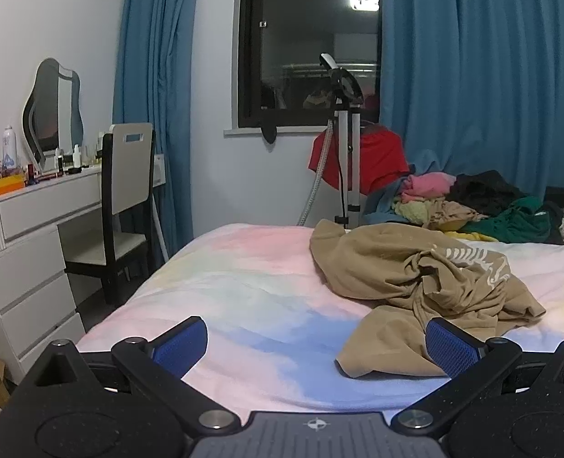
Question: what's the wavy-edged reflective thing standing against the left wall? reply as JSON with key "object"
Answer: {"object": "mirror"}

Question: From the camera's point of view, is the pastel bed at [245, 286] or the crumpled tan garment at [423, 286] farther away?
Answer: the pastel bed

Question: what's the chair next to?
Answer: The chair is next to the white dressing table with drawers.

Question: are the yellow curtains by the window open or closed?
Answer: Curtains are blue, not yellow; they're open.

